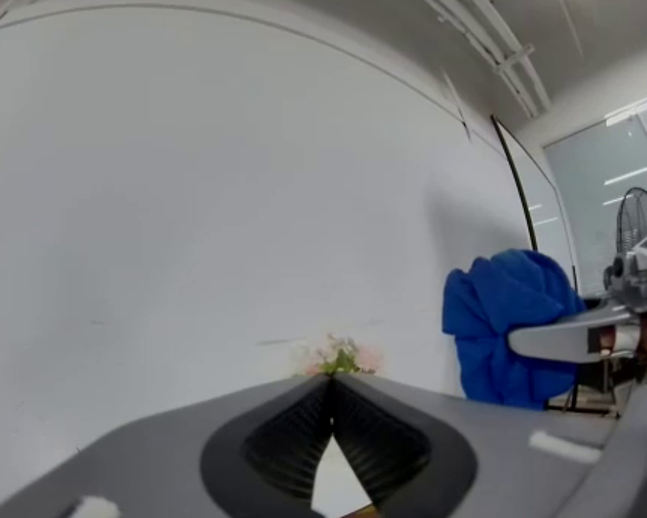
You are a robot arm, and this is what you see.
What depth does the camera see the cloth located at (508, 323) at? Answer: The cloth located at (508, 323) sits about 140 mm away.
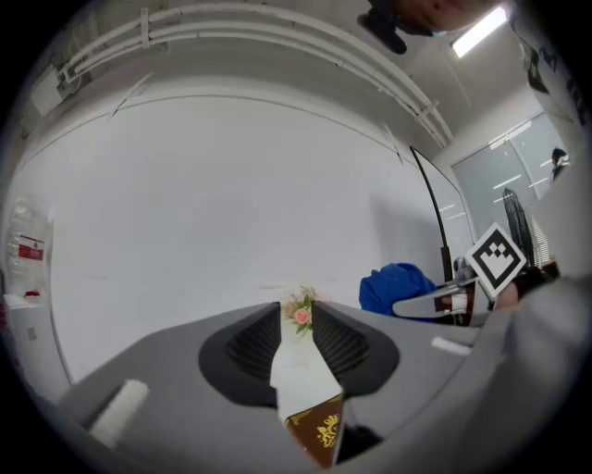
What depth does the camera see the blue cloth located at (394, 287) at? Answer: The blue cloth located at (394, 287) sits about 175 mm away.
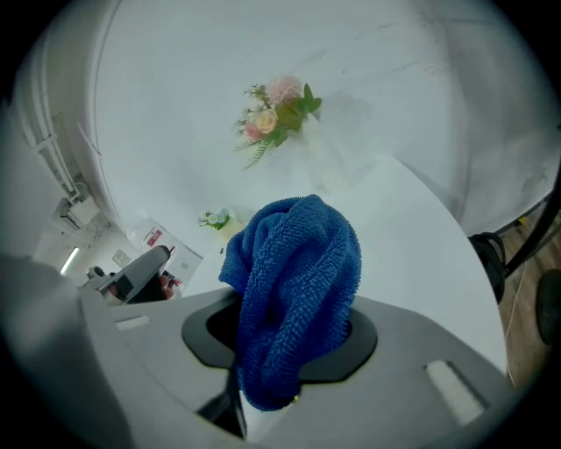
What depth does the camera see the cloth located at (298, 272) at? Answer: The cloth located at (298, 272) sits about 61 mm away.
